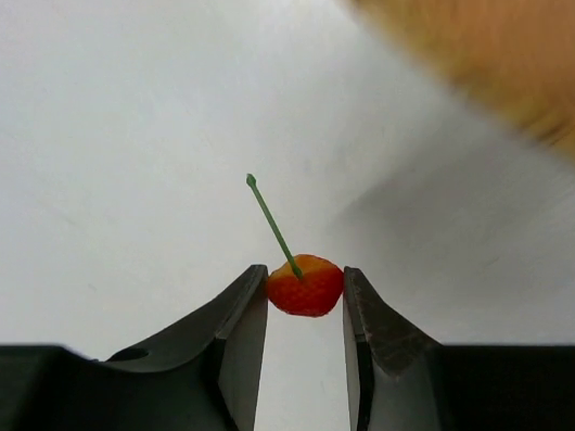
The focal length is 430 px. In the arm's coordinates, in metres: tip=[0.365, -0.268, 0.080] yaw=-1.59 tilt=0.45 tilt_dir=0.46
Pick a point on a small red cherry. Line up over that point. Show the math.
Small red cherry: pixel (304, 286)
Spot straight below the gripper: (305, 276)
Gap right in the image ≈ 0.003 m
Gap up in the image ≈ 0.005 m (measured parallel to the ground, though from here the point appears below the landing spot)
Image right, in the arm's axes = (cos(yaw), sin(yaw)) = (cos(-1.59), sin(-1.59)) = (-0.019, -1.000)
Image up, in the arm's axes = (-sin(yaw), cos(yaw)) = (1.000, -0.019)
Move = gap right · image right + gap up · image up = 0.003 · (-0.019, -1.000) + 0.005 · (1.000, -0.019) = (0.005, -0.003) m
Target = tip + move = (0.365, -0.268) + (0.005, -0.003) = (0.370, -0.271) m
Length of the move = √(0.005² + (-0.003)²) = 0.006 m
Lined up before moving (within 0.02 m)? 0.006 < 0.02, so yes
